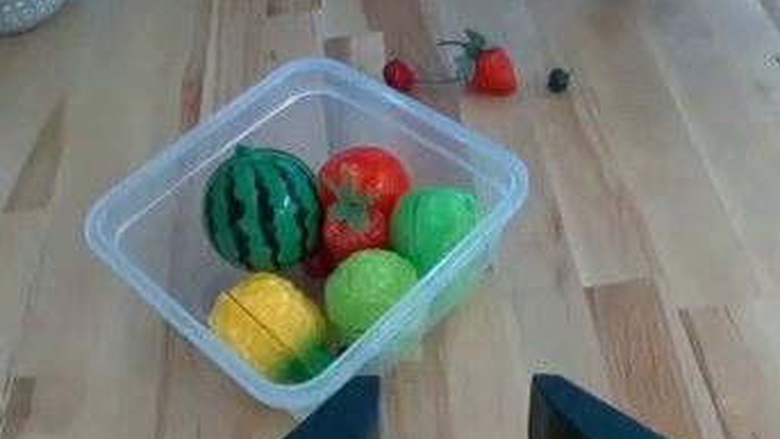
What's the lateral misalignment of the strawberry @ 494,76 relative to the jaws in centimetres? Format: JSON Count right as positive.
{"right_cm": 5.1}
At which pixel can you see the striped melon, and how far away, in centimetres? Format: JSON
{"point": [262, 208], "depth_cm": 37.1}
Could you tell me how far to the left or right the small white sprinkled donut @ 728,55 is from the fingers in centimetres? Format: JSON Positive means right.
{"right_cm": null}
